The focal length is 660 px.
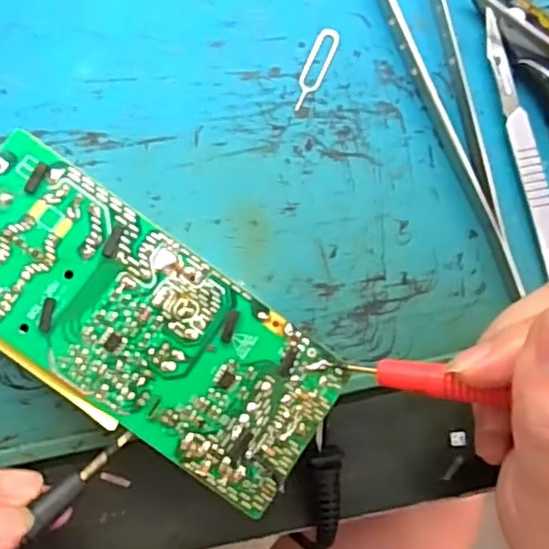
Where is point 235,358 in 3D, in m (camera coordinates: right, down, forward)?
(-0.013, 0.027, 0.209)

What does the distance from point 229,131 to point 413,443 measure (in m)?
0.131

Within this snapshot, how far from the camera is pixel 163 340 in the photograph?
0.205m

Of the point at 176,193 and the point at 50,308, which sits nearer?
the point at 50,308

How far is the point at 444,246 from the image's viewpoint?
24.7cm

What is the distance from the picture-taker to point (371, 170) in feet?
0.800

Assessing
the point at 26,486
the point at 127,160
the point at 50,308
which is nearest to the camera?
the point at 26,486

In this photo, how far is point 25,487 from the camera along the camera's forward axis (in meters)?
0.170

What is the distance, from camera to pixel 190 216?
0.232 meters

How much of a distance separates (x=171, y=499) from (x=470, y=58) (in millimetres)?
193

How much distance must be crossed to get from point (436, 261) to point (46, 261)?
13.7 cm

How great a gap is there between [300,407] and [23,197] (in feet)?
0.361

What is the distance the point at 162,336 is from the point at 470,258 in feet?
0.386

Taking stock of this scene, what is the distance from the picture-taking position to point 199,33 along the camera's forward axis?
0.779ft

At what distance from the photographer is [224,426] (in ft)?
0.676

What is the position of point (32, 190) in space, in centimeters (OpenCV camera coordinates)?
(-7.7, -2.7, 20.2)

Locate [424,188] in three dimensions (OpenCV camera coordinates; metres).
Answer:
(0.054, -0.032, 0.246)

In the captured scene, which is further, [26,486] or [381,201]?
[381,201]

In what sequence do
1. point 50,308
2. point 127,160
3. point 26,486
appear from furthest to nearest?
point 127,160
point 50,308
point 26,486

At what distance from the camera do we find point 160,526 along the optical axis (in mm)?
227

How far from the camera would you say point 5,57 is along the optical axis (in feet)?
0.733

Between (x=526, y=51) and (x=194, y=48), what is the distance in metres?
0.122
